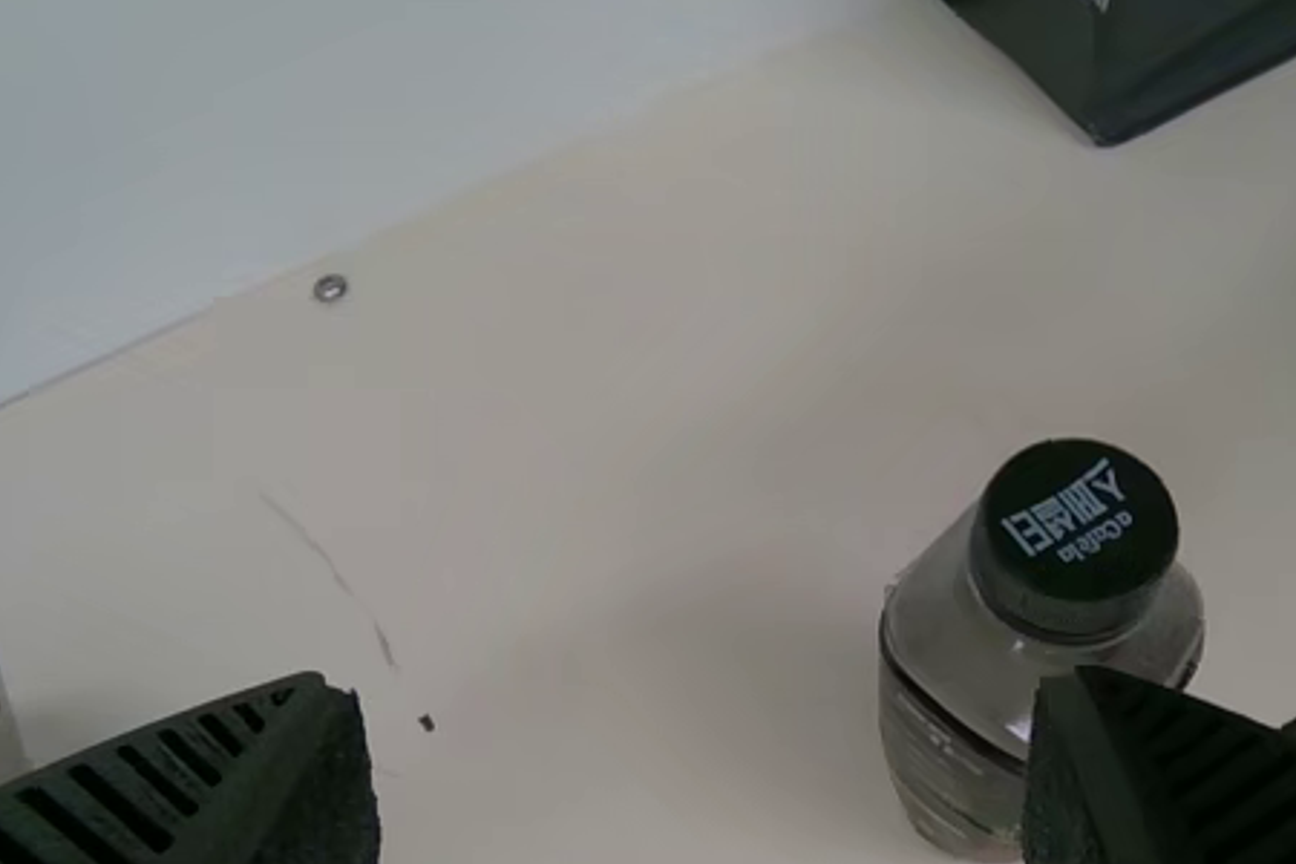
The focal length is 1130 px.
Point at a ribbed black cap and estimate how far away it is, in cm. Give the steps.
Pixel: (1072, 548)
Endpoints: (1026, 632), (1116, 451)
Size in pixels = √((1116 − 1026)² + (632 − 451)²) = 202 px
Actual size ≈ 4.1 cm
Depth = focal length × actual size ÷ size in pixels = 1130 × 4.1 ÷ 202 = 22.9 cm
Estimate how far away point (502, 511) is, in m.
0.423
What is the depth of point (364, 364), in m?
0.455
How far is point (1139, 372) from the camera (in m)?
0.434
